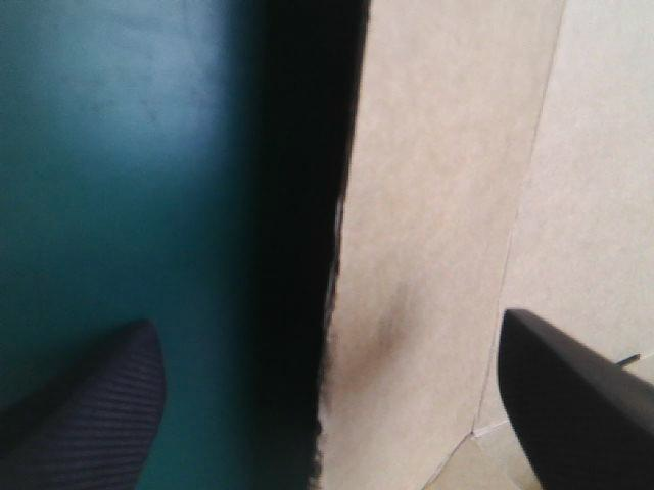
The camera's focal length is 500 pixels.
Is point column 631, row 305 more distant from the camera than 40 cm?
no
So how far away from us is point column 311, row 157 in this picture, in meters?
It's 0.13 m away.
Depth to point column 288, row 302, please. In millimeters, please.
The camera is 138 mm from point column 288, row 302.
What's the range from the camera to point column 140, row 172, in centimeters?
Estimated at 11 cm.
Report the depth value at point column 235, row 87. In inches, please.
About 4 in from the camera.
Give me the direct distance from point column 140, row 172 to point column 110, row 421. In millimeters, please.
Approximately 49 mm.
